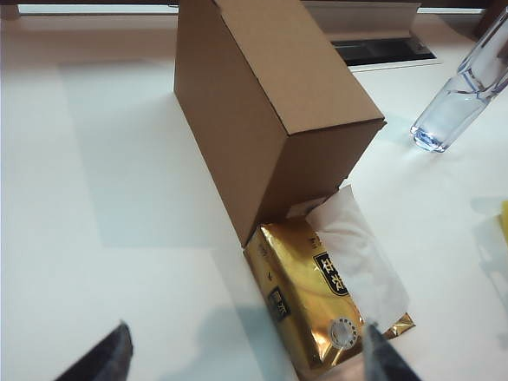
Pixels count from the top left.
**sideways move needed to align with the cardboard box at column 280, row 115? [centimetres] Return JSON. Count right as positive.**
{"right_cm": 0.4}

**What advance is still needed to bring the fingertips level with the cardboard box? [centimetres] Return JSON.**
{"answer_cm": 20.1}

